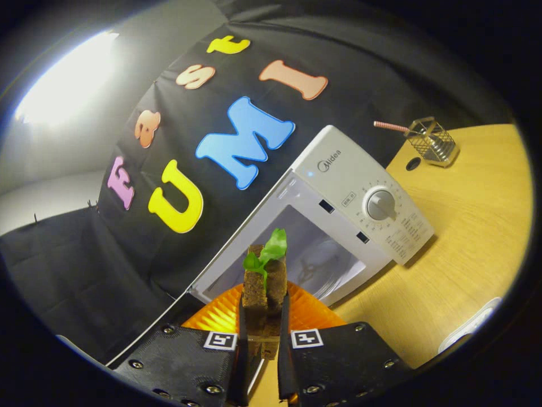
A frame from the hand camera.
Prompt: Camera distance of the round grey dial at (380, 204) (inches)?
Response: 7.6 inches

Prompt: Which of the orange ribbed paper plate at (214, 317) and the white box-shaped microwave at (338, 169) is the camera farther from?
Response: the white box-shaped microwave

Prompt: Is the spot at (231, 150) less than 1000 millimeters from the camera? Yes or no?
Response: yes

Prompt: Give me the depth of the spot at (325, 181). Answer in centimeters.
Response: 20.1 centimeters

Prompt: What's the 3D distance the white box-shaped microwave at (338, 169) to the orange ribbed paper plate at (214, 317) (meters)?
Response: 0.194 meters

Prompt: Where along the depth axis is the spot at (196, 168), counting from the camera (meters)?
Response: 0.727 meters

